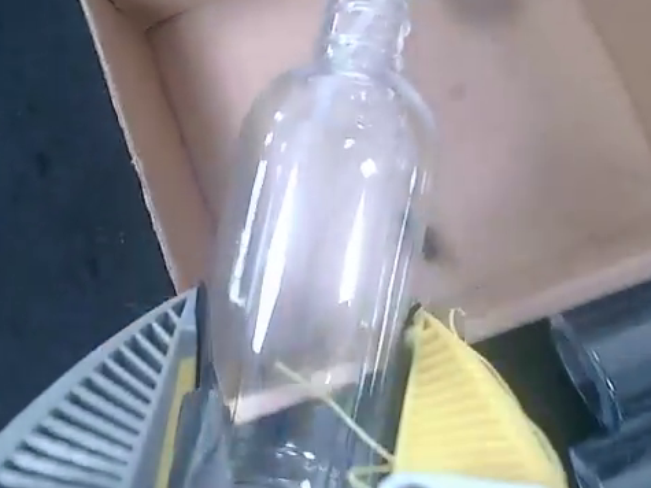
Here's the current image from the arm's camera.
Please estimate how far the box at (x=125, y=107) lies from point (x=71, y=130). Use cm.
6 centimeters
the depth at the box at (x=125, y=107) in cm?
20 centimeters
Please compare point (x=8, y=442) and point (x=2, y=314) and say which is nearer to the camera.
point (x=8, y=442)
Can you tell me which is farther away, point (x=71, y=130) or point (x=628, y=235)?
point (x=71, y=130)
